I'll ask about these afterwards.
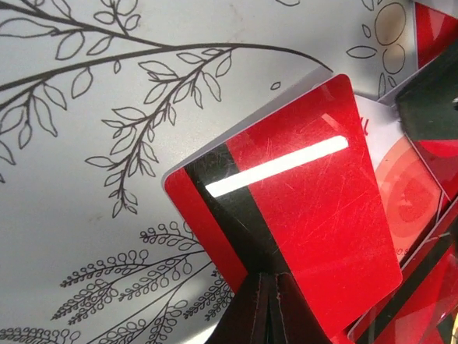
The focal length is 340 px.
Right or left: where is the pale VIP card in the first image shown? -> Right
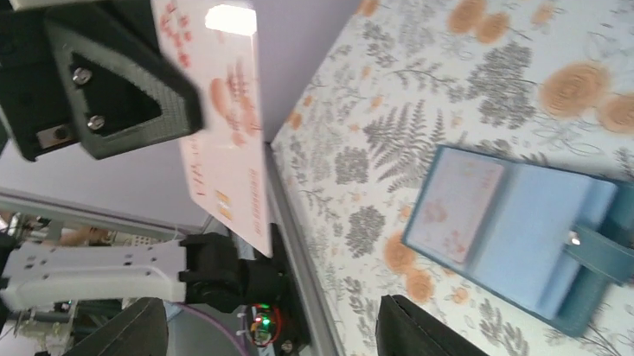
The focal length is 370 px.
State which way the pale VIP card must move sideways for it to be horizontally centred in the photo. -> Right
